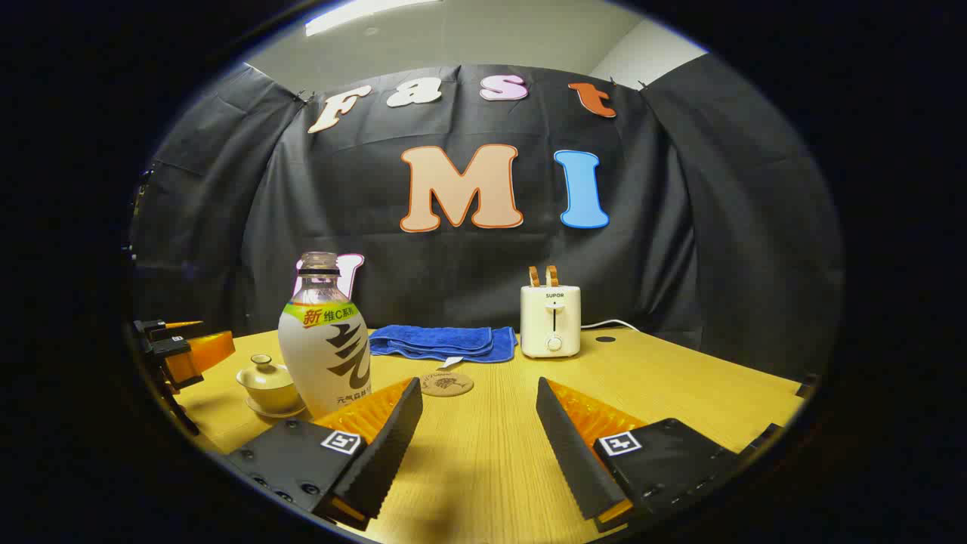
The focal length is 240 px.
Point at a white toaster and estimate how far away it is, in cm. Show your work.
Pixel: (551, 320)
Endpoints: (520, 312), (581, 312)
Span in the image = 581 - 520 = 61 px
Physical span ≈ 11.2 cm
Distance from the camera = focal length · physical span / span in the image = 240 · 11.2 / 61 = 44.1 cm
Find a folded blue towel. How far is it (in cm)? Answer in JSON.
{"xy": [442, 341], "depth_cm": 52.5}
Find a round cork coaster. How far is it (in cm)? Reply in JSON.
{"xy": [446, 383], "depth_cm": 33.3}
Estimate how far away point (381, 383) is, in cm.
32.3
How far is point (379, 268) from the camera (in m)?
0.677
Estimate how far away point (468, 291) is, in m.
0.661
